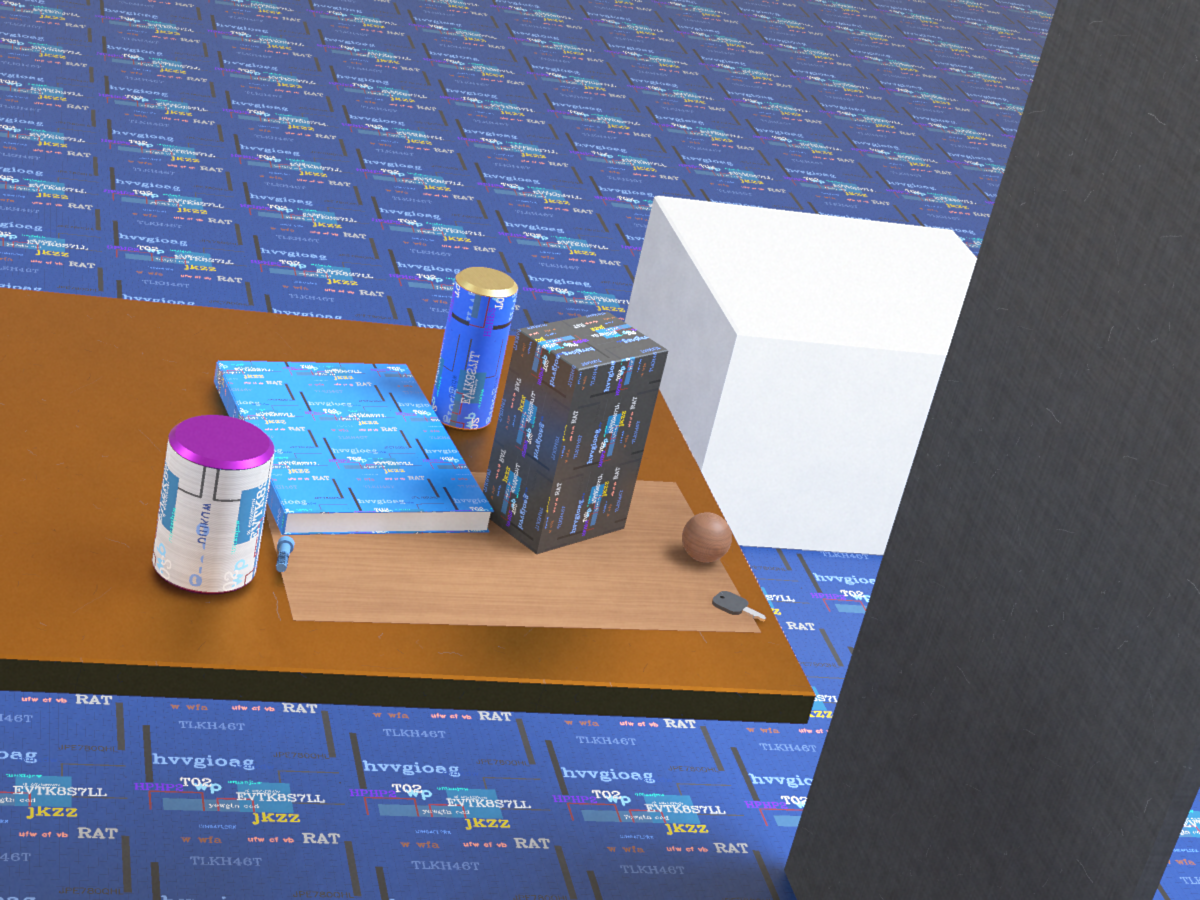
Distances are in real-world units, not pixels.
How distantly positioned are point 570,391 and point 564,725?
42.44 inches

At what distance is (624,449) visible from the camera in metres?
1.679

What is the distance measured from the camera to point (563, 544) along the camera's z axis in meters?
1.684

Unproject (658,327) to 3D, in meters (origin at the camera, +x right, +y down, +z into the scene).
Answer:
(0.089, -0.187, 3.251)

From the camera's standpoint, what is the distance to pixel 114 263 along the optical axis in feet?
11.468

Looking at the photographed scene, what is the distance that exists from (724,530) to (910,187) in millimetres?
3111

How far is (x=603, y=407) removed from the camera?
163.5 cm

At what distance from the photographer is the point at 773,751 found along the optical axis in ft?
8.712

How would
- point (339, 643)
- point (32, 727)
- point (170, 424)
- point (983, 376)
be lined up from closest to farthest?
point (339, 643) < point (170, 424) < point (983, 376) < point (32, 727)

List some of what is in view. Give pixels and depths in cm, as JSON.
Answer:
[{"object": "book", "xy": [353, 449], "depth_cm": 171.2}, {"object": "ball", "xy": [706, 537], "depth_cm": 168.7}]

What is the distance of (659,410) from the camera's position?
6.363 feet

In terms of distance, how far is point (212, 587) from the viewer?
59.68 inches

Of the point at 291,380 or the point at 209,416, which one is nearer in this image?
the point at 209,416

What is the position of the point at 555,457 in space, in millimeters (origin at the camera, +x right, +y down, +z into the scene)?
(-34, 6, 1628)

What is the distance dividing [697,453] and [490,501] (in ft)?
4.469

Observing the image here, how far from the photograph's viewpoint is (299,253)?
3.686 meters

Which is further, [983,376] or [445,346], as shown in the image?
[983,376]

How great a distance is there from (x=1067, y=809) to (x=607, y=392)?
1.901ft
